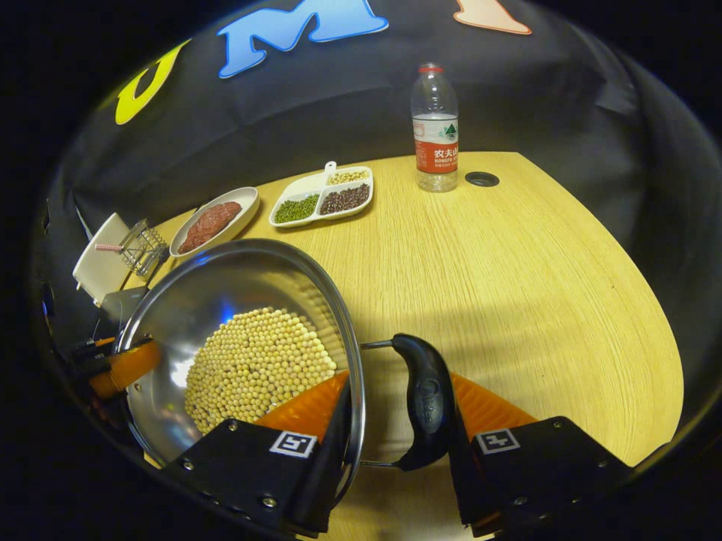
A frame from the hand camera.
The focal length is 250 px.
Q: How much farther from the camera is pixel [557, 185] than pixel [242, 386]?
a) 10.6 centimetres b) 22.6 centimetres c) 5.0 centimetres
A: a) 10.6 centimetres
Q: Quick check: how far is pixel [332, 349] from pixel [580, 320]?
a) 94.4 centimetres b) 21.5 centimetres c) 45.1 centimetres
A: b) 21.5 centimetres
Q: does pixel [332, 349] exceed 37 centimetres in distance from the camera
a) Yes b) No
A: b) No
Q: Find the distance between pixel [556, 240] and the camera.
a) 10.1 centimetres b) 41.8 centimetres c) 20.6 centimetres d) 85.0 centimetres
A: c) 20.6 centimetres
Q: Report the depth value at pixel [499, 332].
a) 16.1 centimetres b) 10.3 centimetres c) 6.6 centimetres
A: a) 16.1 centimetres
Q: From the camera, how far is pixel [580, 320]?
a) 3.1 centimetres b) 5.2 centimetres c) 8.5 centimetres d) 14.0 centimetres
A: d) 14.0 centimetres
